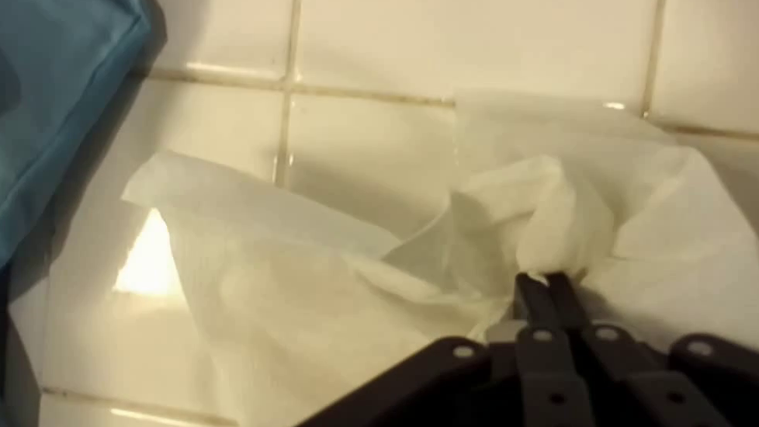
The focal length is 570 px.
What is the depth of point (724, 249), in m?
0.140
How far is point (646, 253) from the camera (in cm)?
14.9
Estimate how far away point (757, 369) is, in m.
0.113
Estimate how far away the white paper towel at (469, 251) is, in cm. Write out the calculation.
Physical size ≈ 16.0 cm
Endpoints: (186, 297), (737, 208)
Size in the image = sqrt((737 - 186)^2 + (297 - 208)^2) = 558 px
Depth = focal length * physical size / size in the image = 570 * 16.0 / 558 = 16.3 cm
